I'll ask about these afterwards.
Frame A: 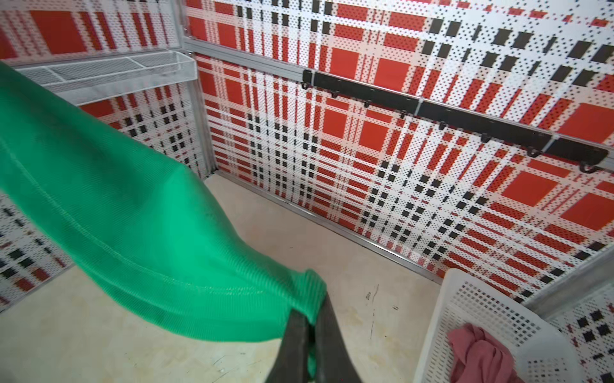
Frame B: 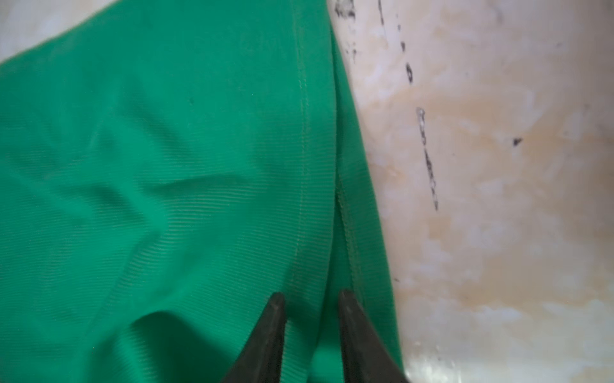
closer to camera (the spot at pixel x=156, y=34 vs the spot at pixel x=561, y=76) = spot at pixel x=561, y=76
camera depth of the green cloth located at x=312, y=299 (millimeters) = 96
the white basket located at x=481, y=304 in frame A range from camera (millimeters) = 562
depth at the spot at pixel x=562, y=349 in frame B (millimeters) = 84
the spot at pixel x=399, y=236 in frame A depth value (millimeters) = 731
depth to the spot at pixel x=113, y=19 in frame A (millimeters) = 529
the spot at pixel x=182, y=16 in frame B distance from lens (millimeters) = 112
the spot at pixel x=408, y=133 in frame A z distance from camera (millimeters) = 543
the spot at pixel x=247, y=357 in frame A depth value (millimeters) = 476
